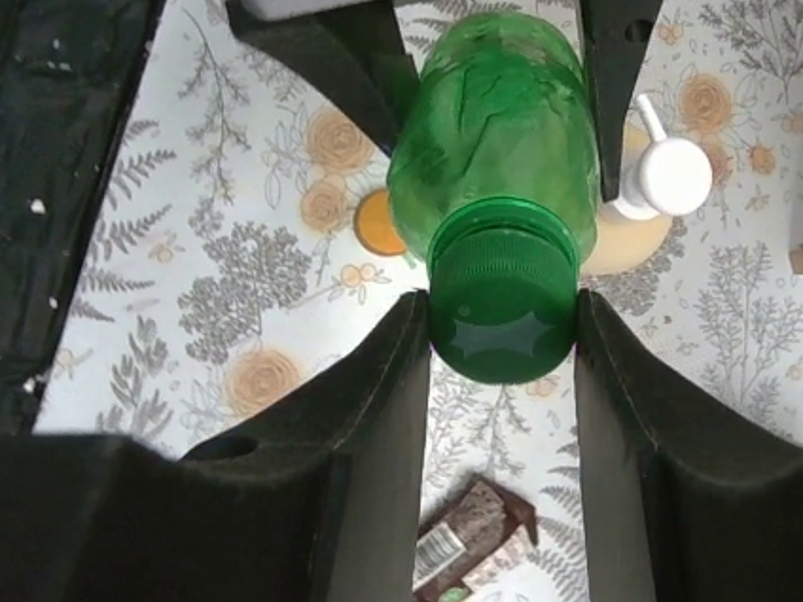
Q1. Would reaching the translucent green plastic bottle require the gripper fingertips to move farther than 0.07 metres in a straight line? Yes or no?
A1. No.

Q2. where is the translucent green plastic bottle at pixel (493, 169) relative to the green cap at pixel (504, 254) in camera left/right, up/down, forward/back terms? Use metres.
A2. left: 0.003, then up: 0.018, then forward: 0.032

